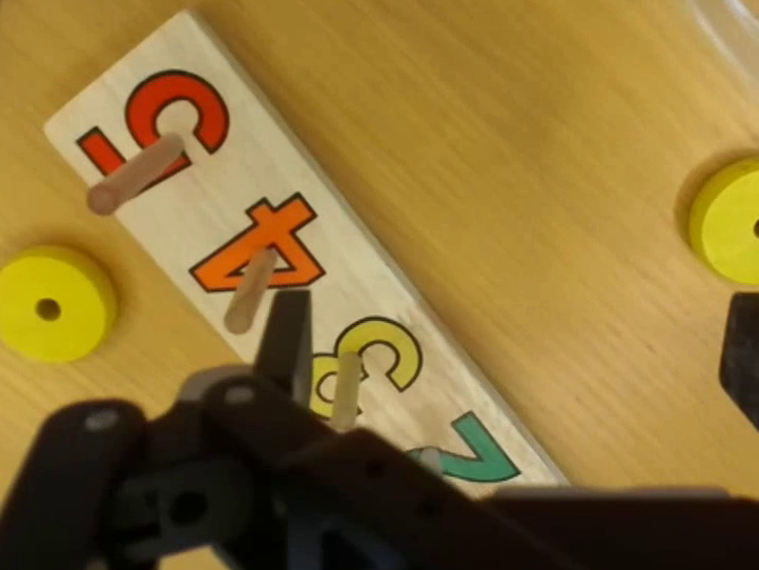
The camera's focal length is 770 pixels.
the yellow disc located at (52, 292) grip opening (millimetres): 36
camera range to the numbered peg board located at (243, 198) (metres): 0.216
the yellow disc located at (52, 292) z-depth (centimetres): 23.0
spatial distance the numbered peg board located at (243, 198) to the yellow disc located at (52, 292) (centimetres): 6.7
